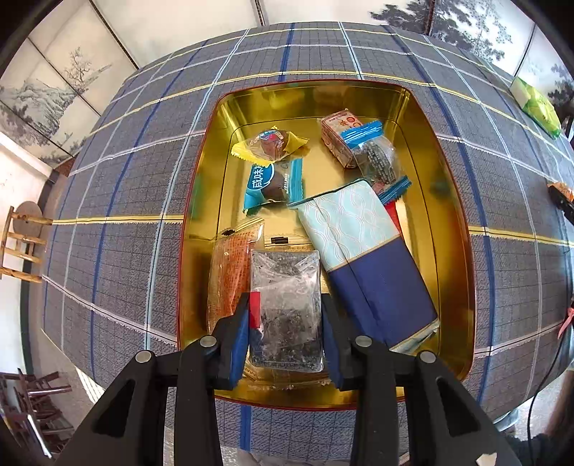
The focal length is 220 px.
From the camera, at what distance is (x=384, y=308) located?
0.377 feet

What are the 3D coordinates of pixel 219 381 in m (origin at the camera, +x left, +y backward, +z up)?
(0.022, -0.062, -0.047)

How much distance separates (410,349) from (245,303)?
0.330ft

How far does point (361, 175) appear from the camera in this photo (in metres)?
0.173

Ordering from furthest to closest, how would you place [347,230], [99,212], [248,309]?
[99,212] → [347,230] → [248,309]

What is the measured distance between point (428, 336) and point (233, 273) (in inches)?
4.99

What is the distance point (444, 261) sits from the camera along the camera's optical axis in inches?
5.11

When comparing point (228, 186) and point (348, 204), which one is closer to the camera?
point (348, 204)

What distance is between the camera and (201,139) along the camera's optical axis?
0.215m

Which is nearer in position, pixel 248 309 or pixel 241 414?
pixel 248 309

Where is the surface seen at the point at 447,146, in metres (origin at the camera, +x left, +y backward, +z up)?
(-0.171, -0.170, 0.103)

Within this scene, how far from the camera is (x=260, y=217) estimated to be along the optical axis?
0.572ft

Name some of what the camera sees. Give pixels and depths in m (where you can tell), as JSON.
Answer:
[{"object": "orange-printed sachet", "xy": [230, 265], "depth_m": 0.134}, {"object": "grey plaid tablecloth", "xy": [136, 151], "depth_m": 0.235}, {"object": "dark sweet", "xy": [271, 145], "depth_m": 0.161}, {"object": "pinkish bar", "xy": [339, 138]}, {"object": "blue-ended clear packet", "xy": [377, 160]}, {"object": "gold tin", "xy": [452, 222], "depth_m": 0.116}]

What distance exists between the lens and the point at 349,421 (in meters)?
0.121

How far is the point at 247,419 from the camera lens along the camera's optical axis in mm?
132

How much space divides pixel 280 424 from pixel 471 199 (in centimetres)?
25.7

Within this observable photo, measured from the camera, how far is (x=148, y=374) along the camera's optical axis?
5.4 centimetres

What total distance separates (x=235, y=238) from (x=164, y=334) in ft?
0.371
